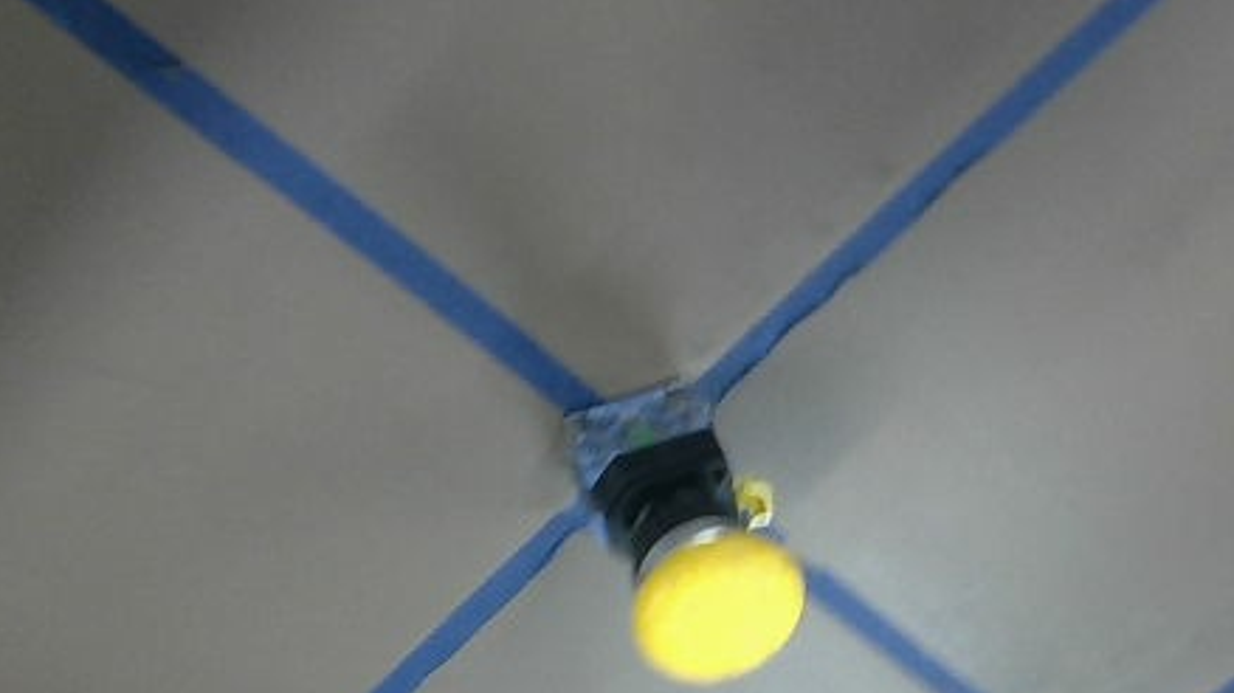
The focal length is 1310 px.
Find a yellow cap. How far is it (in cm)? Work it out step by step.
Location: (719, 601)
Endpoints: (637, 635), (803, 580)
Apparent span = √((803 − 637)² + (635 − 580)²) = 175 px
Real span ≈ 3.9 cm
Distance from the camera = focal length × real span ÷ apparent span = 1310 × 3.9 ÷ 175 = 29.2 cm
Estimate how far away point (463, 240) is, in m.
0.277
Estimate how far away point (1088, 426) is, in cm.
34.6
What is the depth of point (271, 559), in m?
0.307
